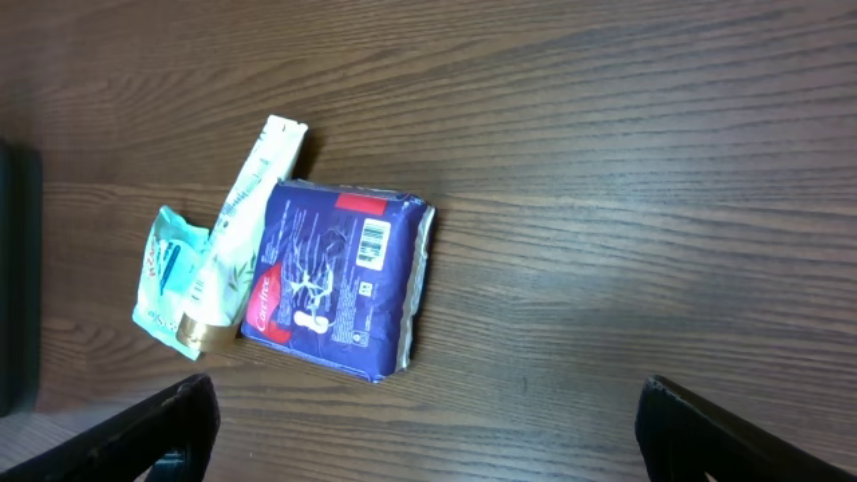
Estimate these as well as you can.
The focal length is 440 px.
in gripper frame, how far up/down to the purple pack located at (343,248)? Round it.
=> down by 0.06m
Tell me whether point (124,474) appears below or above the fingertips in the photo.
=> below
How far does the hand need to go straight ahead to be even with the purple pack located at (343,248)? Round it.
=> ~0.20m
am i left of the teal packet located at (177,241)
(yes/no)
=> no
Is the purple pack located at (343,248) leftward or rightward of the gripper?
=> left
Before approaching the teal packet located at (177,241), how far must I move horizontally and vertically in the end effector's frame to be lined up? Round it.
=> left by 0.23m, down by 0.10m
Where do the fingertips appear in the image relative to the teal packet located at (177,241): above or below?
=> below
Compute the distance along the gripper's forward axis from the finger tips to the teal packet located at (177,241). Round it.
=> ~0.29m
